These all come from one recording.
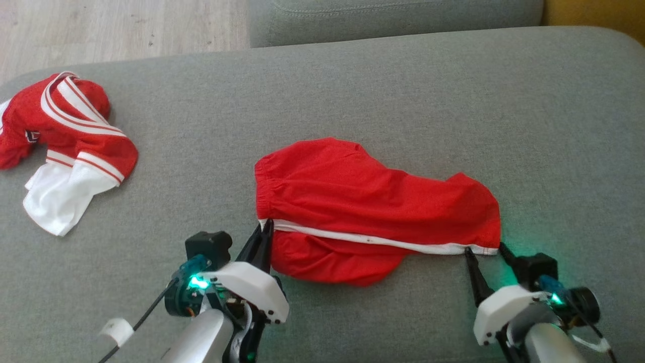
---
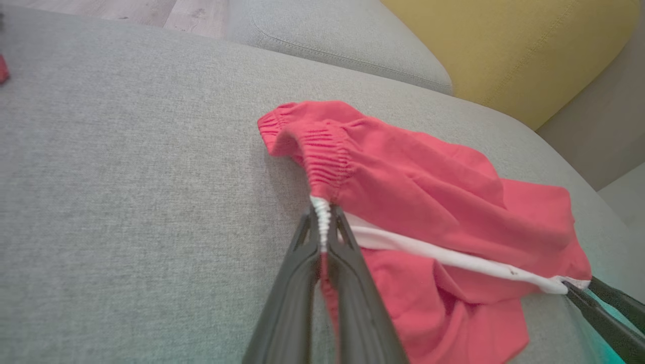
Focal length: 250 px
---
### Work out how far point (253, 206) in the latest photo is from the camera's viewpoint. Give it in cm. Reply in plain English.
Along the camera's viewing axis, point (253, 206) in the latest photo is 15.5 centimetres out.

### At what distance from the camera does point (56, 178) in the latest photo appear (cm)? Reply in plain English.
Point (56, 178) in the latest photo lies at roughly 12.6 centimetres from the camera.

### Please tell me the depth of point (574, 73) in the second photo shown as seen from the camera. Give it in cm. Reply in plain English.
The camera is separated from point (574, 73) in the second photo shown by 58.2 centimetres.

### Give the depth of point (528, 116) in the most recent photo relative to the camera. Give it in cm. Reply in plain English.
Point (528, 116) in the most recent photo is at a depth of 68.3 centimetres.

